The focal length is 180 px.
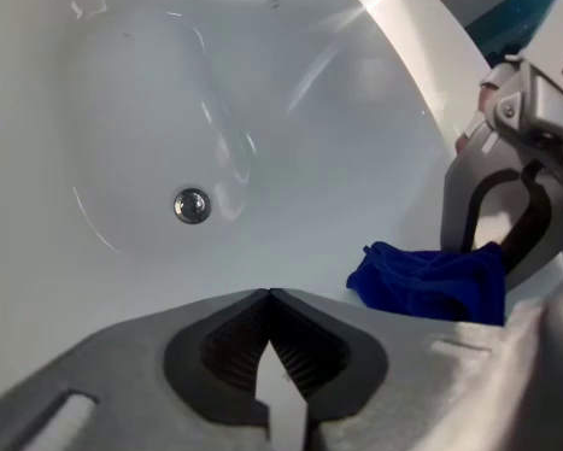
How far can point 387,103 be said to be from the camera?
0.214m

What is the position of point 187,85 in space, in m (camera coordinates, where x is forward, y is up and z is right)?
(0.299, 0.306, -0.205)

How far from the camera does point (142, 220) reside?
284mm

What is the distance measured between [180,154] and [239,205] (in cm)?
15.7

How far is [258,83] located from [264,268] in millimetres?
365

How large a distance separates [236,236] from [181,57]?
1.457 ft

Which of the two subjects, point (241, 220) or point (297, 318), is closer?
point (297, 318)

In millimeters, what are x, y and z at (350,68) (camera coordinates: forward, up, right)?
(220, 247, 115)

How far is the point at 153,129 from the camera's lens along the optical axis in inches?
11.20

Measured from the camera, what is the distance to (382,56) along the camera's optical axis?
0.183 meters

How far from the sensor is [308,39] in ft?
0.746

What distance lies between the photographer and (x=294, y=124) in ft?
0.992

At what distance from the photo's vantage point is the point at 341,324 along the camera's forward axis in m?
0.068

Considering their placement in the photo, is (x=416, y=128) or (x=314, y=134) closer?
(x=416, y=128)

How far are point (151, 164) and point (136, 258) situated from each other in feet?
0.591

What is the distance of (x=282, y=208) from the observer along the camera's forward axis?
1.095 ft

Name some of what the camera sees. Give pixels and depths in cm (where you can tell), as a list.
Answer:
- drain (191,204): 32.0 cm
- cloth (433,281)
